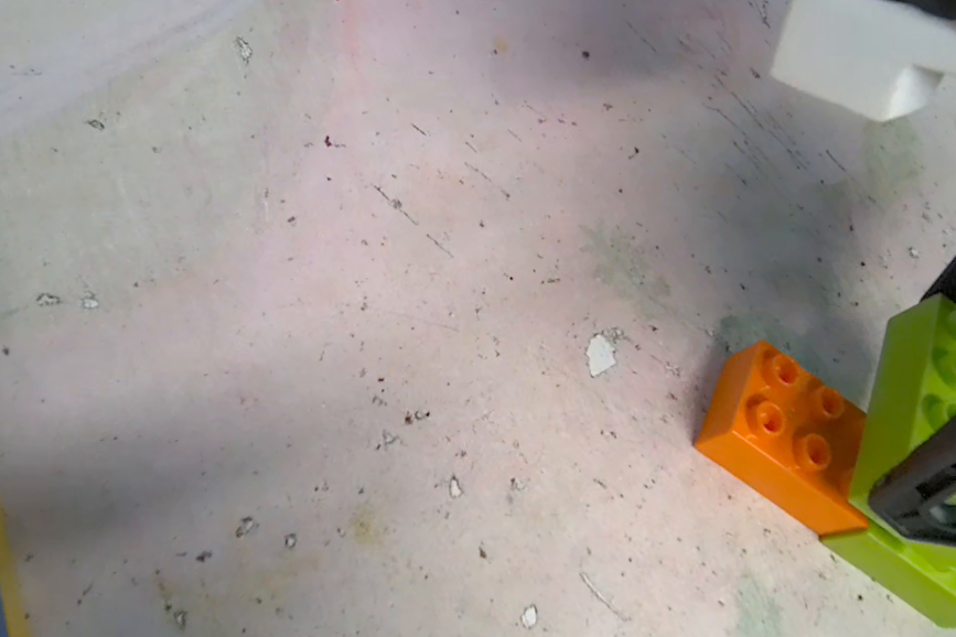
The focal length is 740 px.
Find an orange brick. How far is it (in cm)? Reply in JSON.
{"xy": [782, 422], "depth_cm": 20.6}
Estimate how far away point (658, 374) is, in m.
0.225
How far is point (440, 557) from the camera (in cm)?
18.7
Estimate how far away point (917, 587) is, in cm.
21.6
